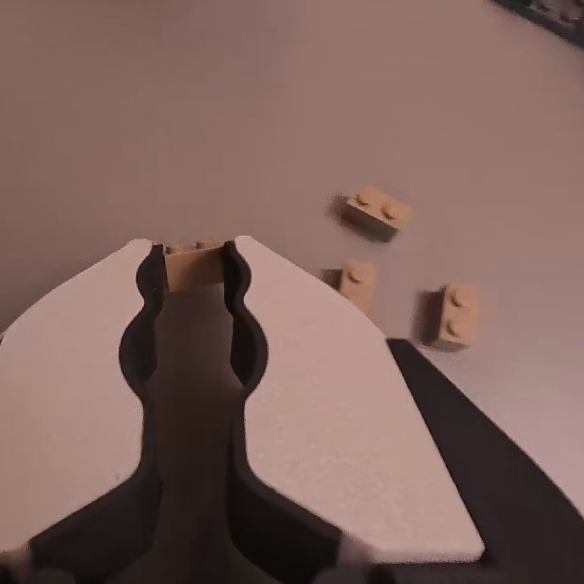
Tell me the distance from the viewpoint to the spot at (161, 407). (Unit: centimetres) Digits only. 14.7
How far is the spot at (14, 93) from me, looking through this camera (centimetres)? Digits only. 16.9
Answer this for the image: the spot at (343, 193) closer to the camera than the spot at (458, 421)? No
